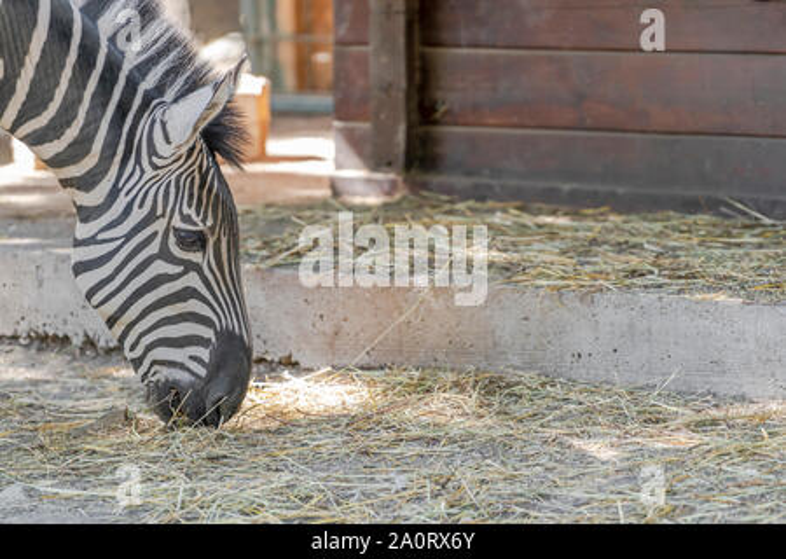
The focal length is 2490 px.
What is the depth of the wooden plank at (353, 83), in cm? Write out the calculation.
Opposite edges: (351, 46), (351, 121)
Actual size ≈ 35.8 cm
Size in the image = 121 − 46 = 75 px
Depth = focal length × actual size / size in the image = 2490 × 35.8 / 75 = 1188.6 cm
